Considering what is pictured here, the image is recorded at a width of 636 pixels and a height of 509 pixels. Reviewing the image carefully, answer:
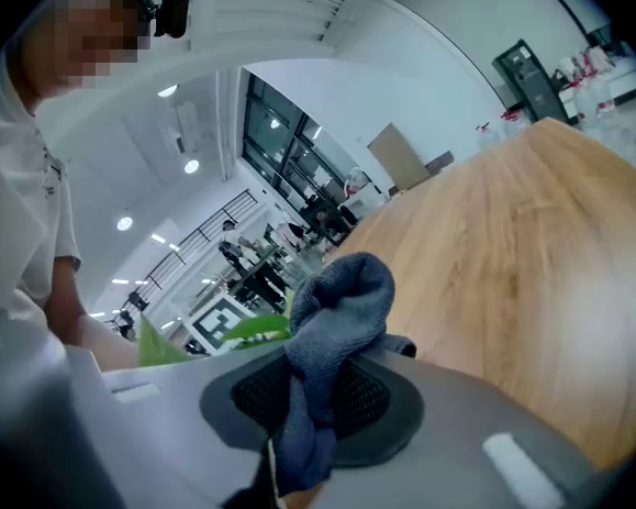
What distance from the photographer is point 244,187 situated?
22.831ft

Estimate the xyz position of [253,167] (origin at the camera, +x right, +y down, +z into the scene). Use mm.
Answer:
(-2621, -3534, 6036)

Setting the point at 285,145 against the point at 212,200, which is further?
the point at 212,200

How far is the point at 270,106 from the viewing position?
3536 mm

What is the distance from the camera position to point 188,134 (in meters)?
3.732

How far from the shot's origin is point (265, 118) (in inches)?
155.19

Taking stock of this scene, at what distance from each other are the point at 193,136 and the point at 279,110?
10.191ft

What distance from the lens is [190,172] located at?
15.661 ft

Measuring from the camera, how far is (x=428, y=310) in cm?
21.2

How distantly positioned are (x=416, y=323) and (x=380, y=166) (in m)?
3.245

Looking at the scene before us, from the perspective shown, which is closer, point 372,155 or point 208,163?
point 372,155

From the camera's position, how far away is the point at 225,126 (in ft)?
13.643

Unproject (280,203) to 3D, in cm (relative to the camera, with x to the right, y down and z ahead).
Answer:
(-146.3, -198.8, 625.7)

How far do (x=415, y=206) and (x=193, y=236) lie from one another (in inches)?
298.61

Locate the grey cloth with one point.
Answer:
(327,323)

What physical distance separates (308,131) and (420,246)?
4.392 m

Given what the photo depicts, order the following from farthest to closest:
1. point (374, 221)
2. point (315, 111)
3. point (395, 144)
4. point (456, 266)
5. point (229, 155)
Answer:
point (229, 155) → point (315, 111) → point (395, 144) → point (374, 221) → point (456, 266)

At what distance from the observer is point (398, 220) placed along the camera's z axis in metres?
0.576
